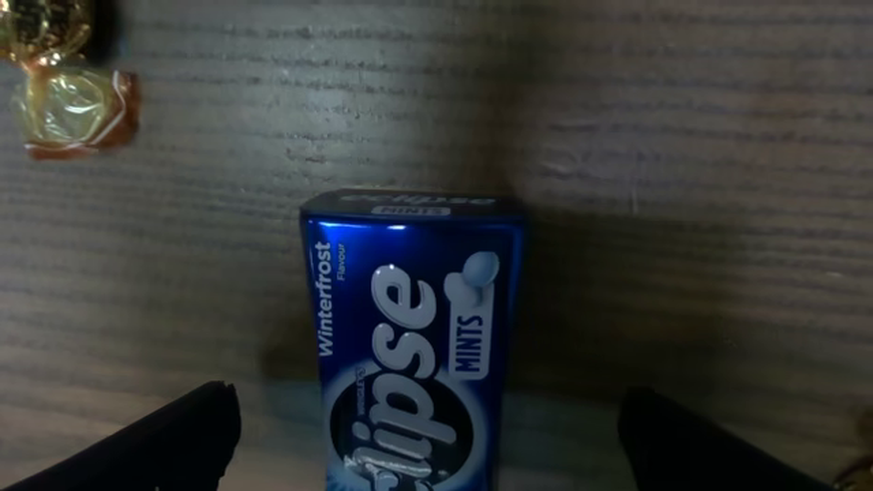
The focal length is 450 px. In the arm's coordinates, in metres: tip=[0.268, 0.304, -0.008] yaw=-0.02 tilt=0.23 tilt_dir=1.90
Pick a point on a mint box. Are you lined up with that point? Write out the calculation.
Mint box: at (408, 340)
Where the gripper would land: (435, 386)
Error right in the image ≈ -0.003 m
Error up in the image ≈ 0.020 m
Image right, in the arm's axes = (cos(yaw), sin(yaw)) = (cos(-0.02), sin(-0.02)) = (1.000, -0.020)
Image up, in the arm's axes = (-sin(yaw), cos(yaw)) = (0.020, 1.000)
Move = error right × image right + error up × image up = -0.003 × (1.000, -0.020) + 0.020 × (0.020, 1.000) = (-0.003, 0.020) m
New position = tip + move = (0.268, 0.304) + (-0.003, 0.020) = (0.265, 0.324) m
Distance to move = √((-0.003)² + 0.020²) = 0.02022 m
Lined up (within 0.02 m)? 0.02022 ≥ 0.02, so no
